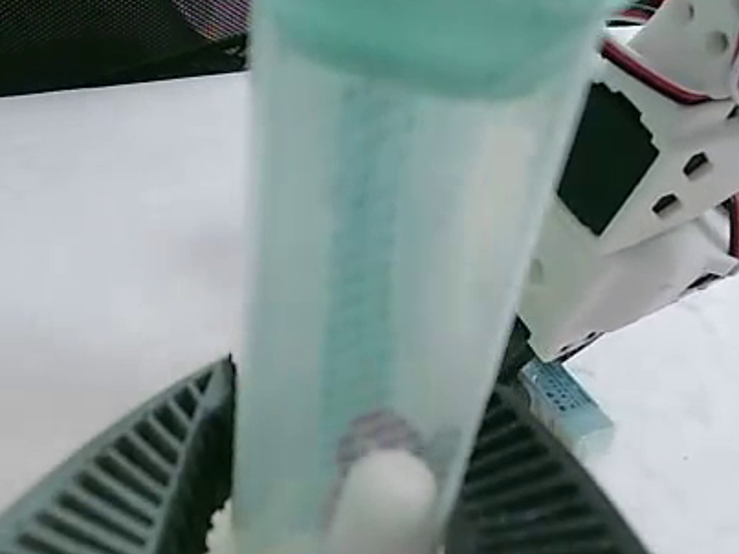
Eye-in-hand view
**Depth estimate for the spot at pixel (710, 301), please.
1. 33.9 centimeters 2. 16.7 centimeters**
1

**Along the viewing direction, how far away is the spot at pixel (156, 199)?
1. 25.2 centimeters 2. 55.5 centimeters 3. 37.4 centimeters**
3

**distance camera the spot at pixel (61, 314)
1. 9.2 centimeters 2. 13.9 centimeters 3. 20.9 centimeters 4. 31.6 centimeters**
4

